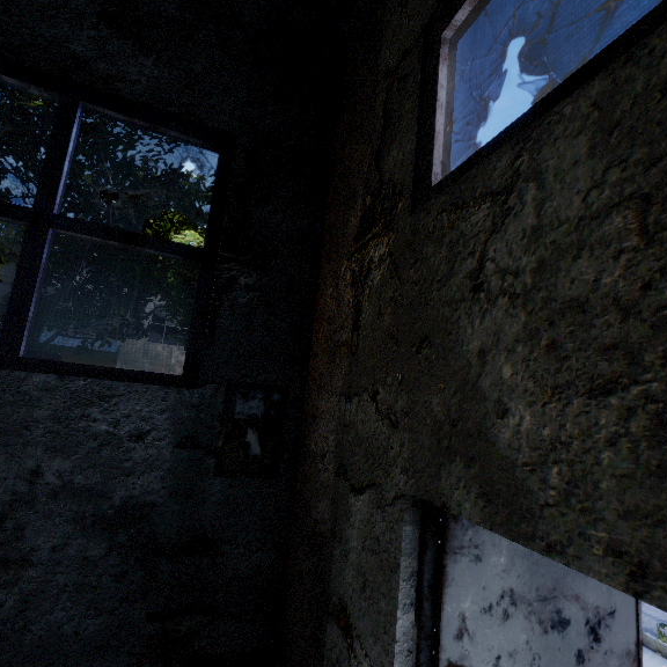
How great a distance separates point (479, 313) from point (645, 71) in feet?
2.89

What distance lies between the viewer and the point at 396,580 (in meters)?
1.80

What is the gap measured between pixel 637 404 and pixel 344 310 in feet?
7.19

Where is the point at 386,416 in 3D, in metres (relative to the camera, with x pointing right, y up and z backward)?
(0.31, -0.49, -2.15)

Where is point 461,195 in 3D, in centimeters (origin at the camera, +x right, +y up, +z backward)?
(63, 68, -185)

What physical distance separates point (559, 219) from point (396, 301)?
1.06 m

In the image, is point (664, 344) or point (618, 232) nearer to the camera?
point (664, 344)

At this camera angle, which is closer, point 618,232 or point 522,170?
point 618,232

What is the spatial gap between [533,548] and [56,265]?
11.6 metres

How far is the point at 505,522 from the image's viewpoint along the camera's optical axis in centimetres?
129

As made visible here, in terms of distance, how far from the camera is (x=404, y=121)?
2584 millimetres

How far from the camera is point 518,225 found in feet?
4.86

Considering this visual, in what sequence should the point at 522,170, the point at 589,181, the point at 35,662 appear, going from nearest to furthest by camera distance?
the point at 589,181 < the point at 522,170 < the point at 35,662

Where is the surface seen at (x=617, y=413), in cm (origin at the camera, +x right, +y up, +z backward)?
(79, -22, -103)

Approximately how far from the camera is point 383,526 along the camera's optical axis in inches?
78.0

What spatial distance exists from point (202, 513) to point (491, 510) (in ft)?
8.51

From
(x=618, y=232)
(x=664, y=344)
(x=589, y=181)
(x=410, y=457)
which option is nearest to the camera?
(x=664, y=344)

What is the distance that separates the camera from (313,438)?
10.5 feet

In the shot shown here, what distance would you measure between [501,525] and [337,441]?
154 centimetres

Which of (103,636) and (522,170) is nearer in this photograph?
(522,170)

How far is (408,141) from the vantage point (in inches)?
97.7

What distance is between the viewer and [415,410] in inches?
74.8

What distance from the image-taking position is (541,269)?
53.0 inches
